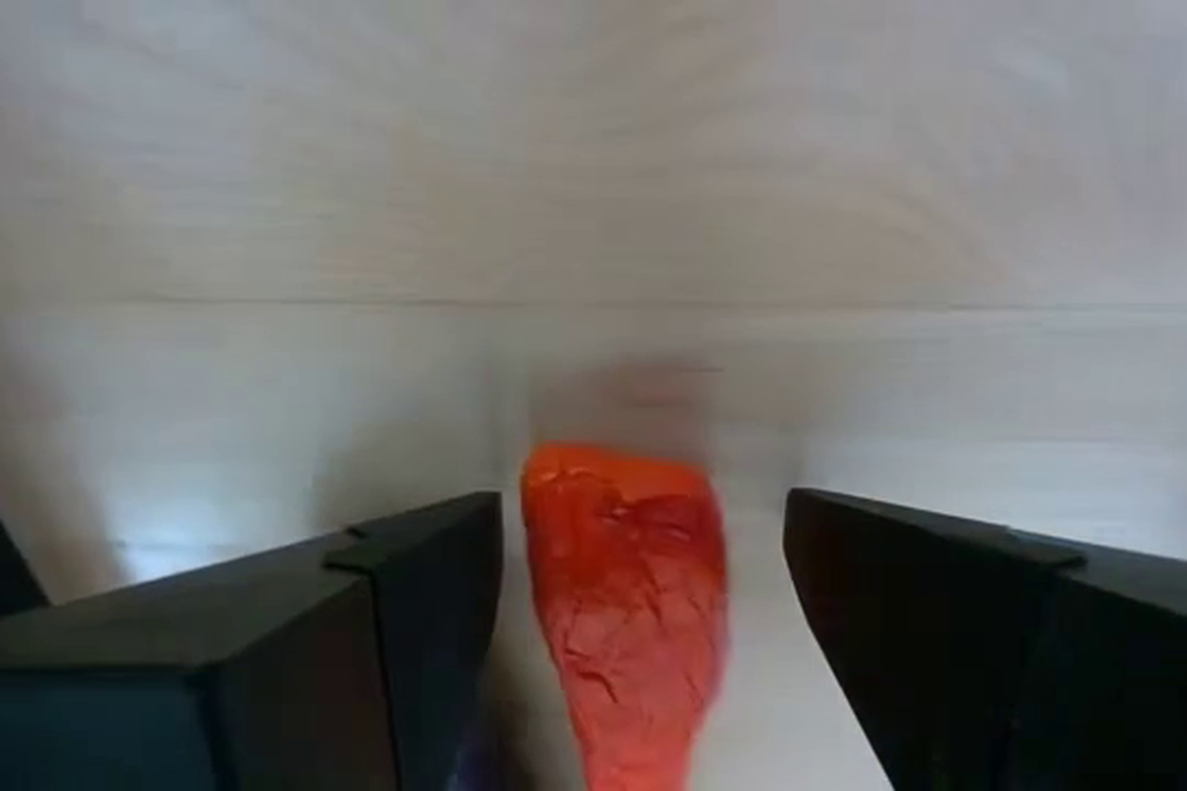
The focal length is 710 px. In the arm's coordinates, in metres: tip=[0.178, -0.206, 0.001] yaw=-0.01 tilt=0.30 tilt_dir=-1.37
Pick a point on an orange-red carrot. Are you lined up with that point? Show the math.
Orange-red carrot: pixel (623, 605)
Spot straight below the gripper: (634, 527)
Offset right in the picture ≈ -0.003 m
Offset up in the picture ≈ -0.005 m
Picture right, in the arm's axes = (cos(yaw), sin(yaw)) = (cos(-0.01), sin(-0.01)) = (1.000, -0.010)
Picture up, in the arm's axes = (-sin(yaw), cos(yaw)) = (0.010, 1.000)
Move = offset right * picture right + offset up * picture up = -0.003 * (1.000, -0.010) + (-0.005) * (0.010, 1.000) = (-0.003, -0.005) m
Goal = tip + move = (0.178, -0.206) + (-0.003, -0.005) = (0.175, -0.211) m
Distance to move = sqrt((-0.003)^2 + (-0.005)^2) = 0.006 m
Lined up (within 0.02 m)? 0.006 < 0.02, so yes
